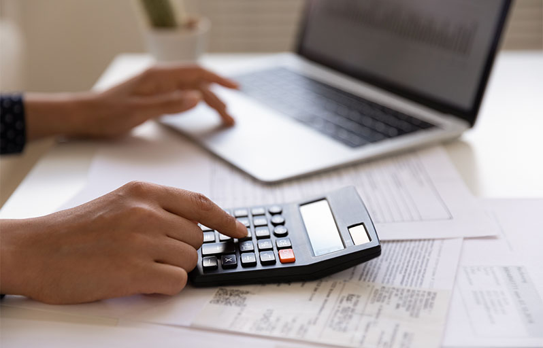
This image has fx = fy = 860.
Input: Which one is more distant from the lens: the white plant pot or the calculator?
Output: The white plant pot
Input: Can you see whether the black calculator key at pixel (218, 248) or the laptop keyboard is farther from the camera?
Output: The laptop keyboard
